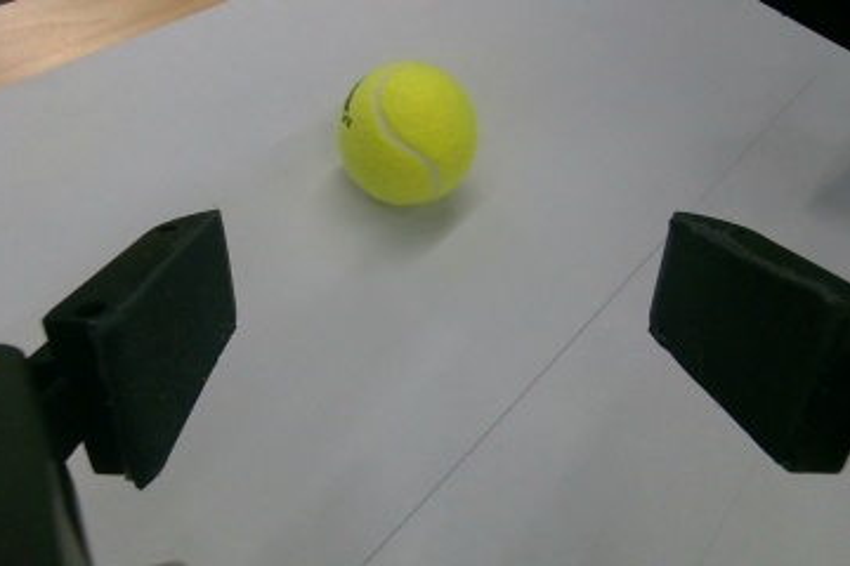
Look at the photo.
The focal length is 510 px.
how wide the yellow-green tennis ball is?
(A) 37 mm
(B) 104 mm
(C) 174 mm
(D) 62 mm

D

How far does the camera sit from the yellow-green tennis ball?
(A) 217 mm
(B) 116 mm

A

